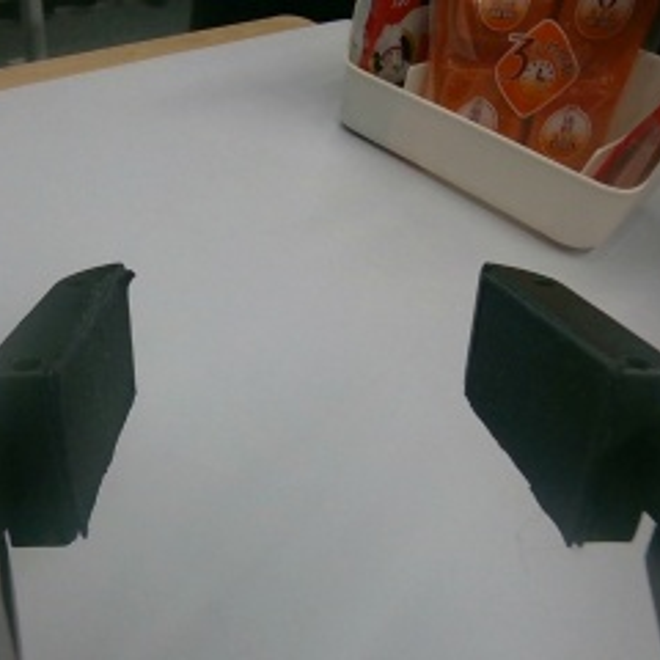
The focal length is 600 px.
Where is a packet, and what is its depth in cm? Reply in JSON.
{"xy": [532, 59], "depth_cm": 39.6}
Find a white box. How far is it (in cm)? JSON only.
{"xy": [548, 196], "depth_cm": 37.2}
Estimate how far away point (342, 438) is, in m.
0.256
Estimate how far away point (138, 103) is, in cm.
44.7
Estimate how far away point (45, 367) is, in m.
0.073
